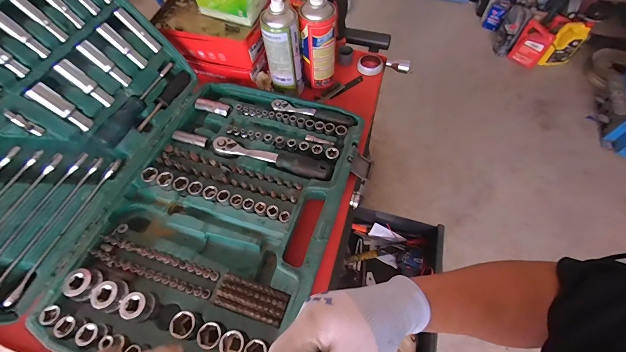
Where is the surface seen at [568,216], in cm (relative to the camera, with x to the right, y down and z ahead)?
(145.5, 22.9, 166.2)

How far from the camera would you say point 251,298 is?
15.08 inches

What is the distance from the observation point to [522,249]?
4.808 feet

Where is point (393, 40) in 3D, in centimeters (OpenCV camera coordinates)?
(69.8, -116.9, 254.3)

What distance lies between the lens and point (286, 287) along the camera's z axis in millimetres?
391

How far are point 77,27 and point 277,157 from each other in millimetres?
346

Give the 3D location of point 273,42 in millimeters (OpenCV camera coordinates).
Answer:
(-66, -225, 505)

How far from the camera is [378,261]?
1.219 meters

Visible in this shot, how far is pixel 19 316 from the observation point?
0.382 metres

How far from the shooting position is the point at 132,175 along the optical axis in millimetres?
480

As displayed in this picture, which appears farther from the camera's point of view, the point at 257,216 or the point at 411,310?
the point at 257,216

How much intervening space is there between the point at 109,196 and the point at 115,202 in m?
0.013

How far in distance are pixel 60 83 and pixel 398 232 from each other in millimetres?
1158

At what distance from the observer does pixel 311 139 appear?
51.0cm

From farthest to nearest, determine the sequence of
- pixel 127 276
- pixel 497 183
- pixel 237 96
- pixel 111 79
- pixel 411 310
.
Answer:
pixel 497 183 > pixel 237 96 > pixel 111 79 > pixel 127 276 > pixel 411 310

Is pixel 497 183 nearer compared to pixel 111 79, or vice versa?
pixel 111 79

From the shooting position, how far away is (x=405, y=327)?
265 mm

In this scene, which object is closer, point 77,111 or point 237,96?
point 77,111

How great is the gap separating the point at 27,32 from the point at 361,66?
0.540 meters

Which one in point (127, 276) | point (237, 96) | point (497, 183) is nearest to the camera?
point (127, 276)

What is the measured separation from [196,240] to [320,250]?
0.184m

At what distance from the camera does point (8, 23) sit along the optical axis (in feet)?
1.277

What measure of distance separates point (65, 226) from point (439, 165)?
1.736 meters
